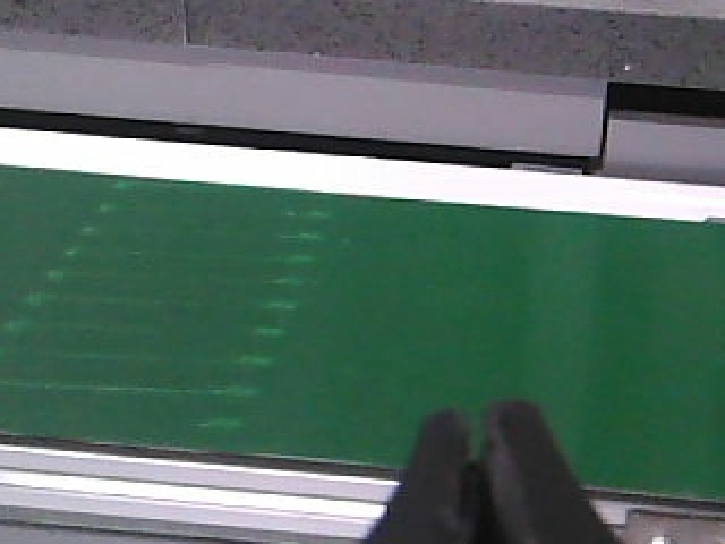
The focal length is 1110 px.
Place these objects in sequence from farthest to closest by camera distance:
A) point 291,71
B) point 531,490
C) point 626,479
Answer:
point 291,71 → point 626,479 → point 531,490

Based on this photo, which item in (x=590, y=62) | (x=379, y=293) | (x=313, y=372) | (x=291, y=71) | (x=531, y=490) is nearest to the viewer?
(x=531, y=490)

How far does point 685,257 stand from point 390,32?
0.767 feet

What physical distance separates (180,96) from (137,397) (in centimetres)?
31.8

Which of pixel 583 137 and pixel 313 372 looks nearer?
pixel 313 372

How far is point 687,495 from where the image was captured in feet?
0.91

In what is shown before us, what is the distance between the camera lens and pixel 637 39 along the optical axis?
0.54m

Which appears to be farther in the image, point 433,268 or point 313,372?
point 433,268

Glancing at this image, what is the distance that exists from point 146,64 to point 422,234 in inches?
10.42

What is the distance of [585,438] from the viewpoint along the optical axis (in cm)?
29.6

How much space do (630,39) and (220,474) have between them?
1.109ft

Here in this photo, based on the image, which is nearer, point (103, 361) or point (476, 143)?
point (103, 361)

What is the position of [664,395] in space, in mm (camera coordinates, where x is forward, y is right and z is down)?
(312, 85, 35)

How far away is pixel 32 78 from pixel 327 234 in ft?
0.95

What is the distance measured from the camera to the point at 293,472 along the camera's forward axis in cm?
29.0

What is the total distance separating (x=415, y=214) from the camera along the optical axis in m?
0.40

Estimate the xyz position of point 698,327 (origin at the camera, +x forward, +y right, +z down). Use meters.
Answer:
(0.340, 0.104, 0.017)

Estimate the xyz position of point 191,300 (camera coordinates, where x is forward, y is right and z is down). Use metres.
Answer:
(0.356, -0.053, 0.008)

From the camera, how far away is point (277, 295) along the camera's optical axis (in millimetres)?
357

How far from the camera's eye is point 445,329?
1.117 ft

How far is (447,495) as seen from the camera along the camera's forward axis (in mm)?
94

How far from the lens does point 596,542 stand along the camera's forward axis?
8.6 centimetres

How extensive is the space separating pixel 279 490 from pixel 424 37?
12.43 inches
